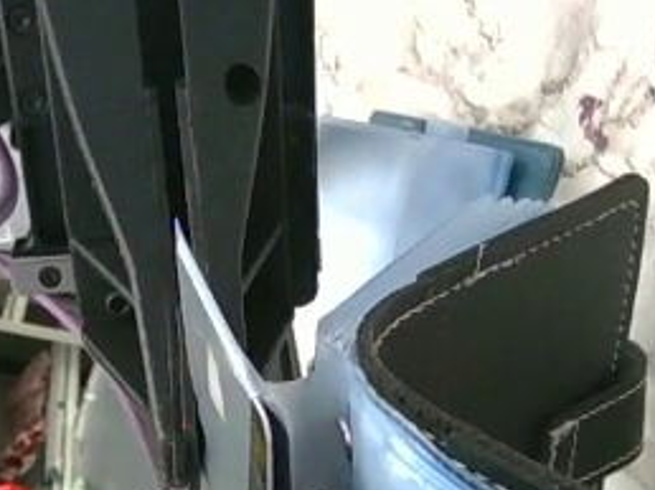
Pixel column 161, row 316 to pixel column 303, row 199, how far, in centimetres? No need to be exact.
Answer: Roughly 6 cm
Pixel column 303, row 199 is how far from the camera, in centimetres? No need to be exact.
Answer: Roughly 24 cm
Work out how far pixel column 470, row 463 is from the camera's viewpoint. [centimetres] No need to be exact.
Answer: Roughly 12 cm
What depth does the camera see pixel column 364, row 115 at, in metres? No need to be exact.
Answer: Roughly 0.50 m
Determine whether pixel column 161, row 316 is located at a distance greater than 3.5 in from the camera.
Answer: Yes
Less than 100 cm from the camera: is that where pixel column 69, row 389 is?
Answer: No
